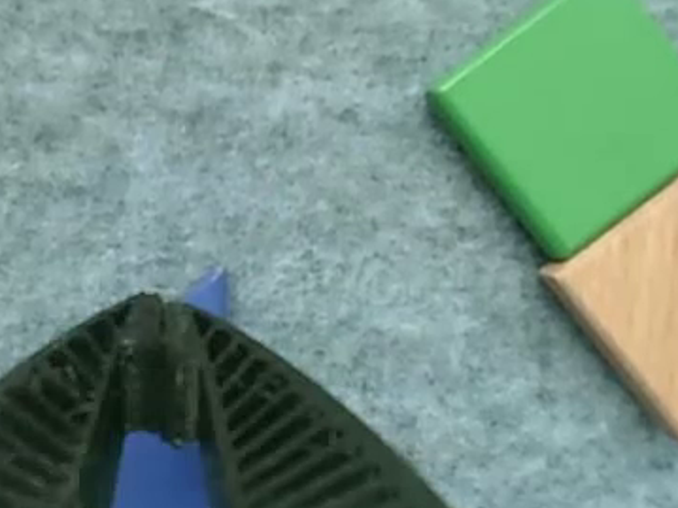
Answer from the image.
Q: width of the green square block located at x=580, y=112 more than 20 millimeters? (yes/no)
A: Yes.
Q: If the camera stays put, does the plain wooden triangle located at x=635, y=286 need to go right or left to end up horizontally centred?
A: left
Q: Using the wrist camera's axes, express the position of the plain wooden triangle located at x=635, y=286 relative to the green square block located at x=580, y=112 as left/right, up/down and forward/back distances. Use millimeters. Count right and down and forward as positive.
A: [8, 27, -1]
